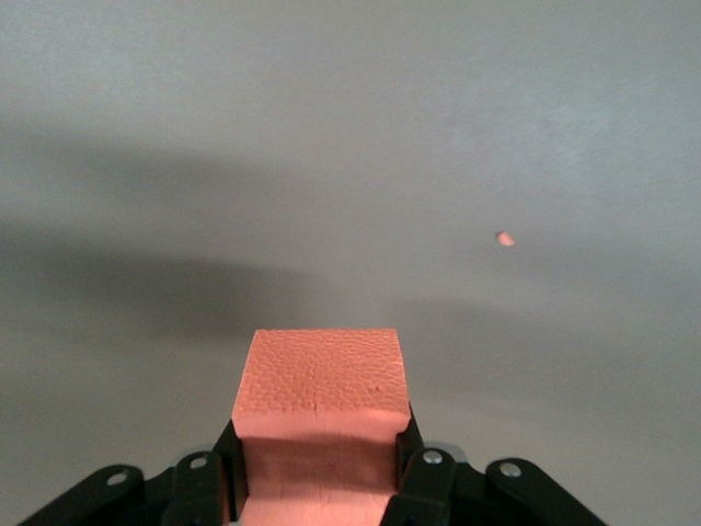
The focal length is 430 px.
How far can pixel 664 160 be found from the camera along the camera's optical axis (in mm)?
302

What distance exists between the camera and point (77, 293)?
1.090 ft

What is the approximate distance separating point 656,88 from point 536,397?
248mm

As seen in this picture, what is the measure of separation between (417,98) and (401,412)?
230mm

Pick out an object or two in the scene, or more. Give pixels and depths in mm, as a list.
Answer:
- orange block (319,385): 144 mm
- crumb (505,237): 318 mm

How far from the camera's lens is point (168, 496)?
0.335ft

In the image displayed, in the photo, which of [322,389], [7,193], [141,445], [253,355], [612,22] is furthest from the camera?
[141,445]

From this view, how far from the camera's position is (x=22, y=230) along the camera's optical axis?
319 millimetres

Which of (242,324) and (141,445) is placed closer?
(242,324)

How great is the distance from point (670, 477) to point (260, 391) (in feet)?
1.371

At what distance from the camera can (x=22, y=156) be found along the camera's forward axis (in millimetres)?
304

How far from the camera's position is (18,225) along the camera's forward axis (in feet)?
1.044

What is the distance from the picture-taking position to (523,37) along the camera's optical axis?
11.06 inches

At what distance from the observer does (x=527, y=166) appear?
11.97 inches

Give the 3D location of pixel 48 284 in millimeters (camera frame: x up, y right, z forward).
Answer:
(-15, -240, 331)

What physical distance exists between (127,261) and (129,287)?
0.070 feet

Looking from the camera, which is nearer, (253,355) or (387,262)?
(253,355)

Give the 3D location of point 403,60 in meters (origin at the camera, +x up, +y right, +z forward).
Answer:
(0.138, 0.034, 0.286)
